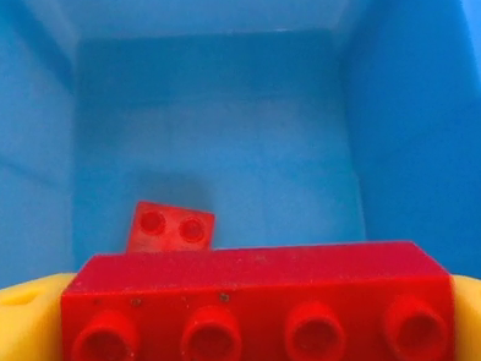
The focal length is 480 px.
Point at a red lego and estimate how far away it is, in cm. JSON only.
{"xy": [255, 313], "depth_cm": 7.4}
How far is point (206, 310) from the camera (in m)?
0.073
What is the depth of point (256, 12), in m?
0.219
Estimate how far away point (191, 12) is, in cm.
21.5
